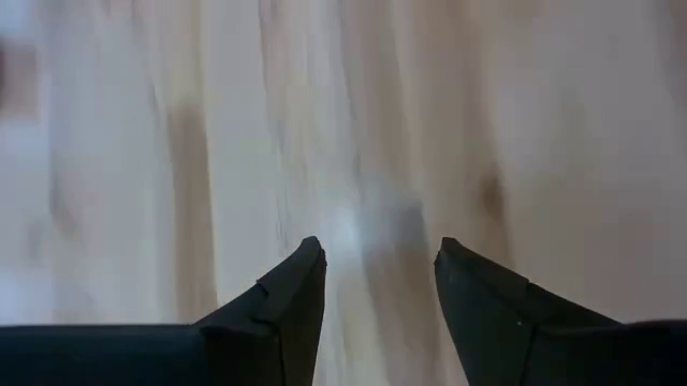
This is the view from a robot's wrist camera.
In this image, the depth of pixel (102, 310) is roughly 23 centimetres.
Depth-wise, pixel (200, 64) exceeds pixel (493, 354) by 17 centimetres.
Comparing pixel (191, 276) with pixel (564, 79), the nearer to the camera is pixel (564, 79).
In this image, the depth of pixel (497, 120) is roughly 19 centimetres.
